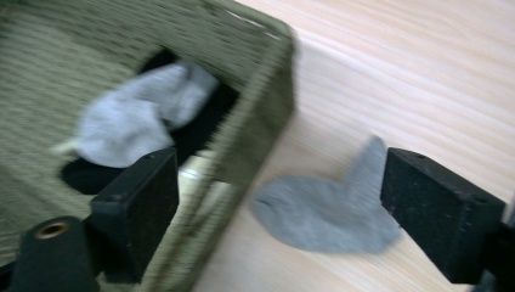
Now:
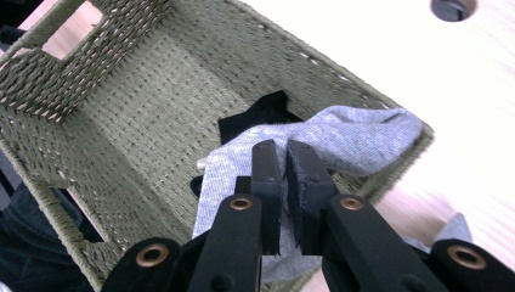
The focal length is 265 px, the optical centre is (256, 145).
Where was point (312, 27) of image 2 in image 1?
out of view
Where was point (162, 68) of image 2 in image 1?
[32, 56]
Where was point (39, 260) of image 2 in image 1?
out of view
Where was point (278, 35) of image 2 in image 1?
out of view
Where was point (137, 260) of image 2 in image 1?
on the gripper
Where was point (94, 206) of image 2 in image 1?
out of view
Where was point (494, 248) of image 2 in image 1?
hidden
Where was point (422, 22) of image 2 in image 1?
out of view
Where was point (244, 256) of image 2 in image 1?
on the gripper
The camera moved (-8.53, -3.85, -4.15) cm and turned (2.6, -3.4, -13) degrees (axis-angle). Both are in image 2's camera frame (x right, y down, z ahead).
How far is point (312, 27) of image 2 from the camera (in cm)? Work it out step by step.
Match in image 1: out of view, so can't triangulate
Depth ≈ 34.9 cm
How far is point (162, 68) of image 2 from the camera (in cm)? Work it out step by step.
Match in image 1: (32, 56)
Lens distortion: small
With the camera's turn undone = (32, 56) rotated by (-2.6, 3.4, 13) degrees = (84, 29)
Disparity in x = 84 - 162 = -78 px
Pixels from centre = 84 - 256 = -172 px
Depth = (focal length × move right - pixels from centre × move ahead) / disparity = (265 × (-8.53) - (-172) × (-4.15)) / (-78) = (-2260.45 - 713.8) / (-78) = -2974.25 / (-78) = 38.1 cm
